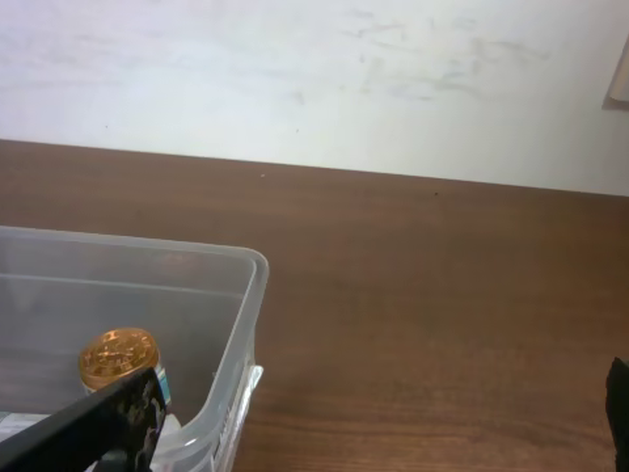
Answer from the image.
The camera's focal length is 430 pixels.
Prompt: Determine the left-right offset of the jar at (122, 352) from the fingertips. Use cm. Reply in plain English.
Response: The lateral offset of the jar at (122, 352) from the gripper fingertips is 13.8 centimetres left.

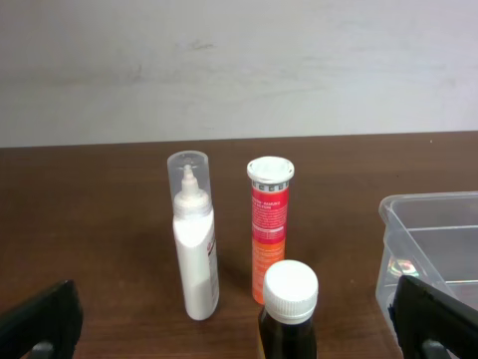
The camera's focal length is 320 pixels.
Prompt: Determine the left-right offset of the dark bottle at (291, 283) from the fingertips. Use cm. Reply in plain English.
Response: The lateral offset of the dark bottle at (291, 283) from the gripper fingertips is 2.9 centimetres right.

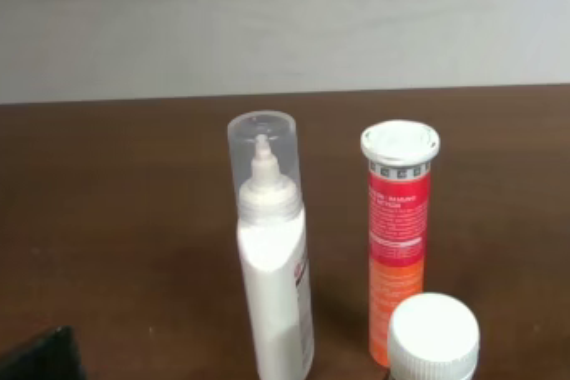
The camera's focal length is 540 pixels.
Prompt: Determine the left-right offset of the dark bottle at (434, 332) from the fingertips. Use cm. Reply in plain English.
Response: The lateral offset of the dark bottle at (434, 332) from the gripper fingertips is 2.9 centimetres right.

